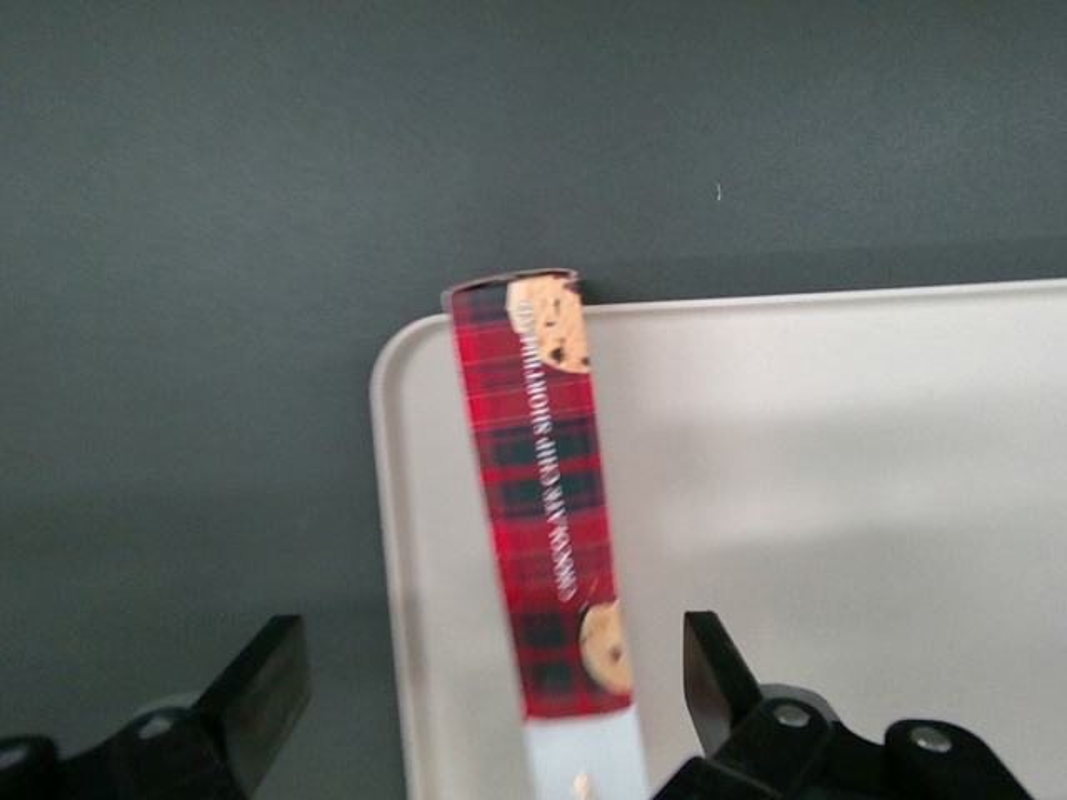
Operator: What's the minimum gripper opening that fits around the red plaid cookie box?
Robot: approximately 3.6 cm
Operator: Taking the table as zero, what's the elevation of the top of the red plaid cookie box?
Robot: approximately 8.6 cm
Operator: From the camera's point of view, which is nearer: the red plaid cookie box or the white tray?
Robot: the red plaid cookie box
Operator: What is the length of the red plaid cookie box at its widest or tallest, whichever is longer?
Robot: approximately 14.3 cm
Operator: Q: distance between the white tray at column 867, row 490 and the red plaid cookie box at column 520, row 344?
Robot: approximately 18.2 cm
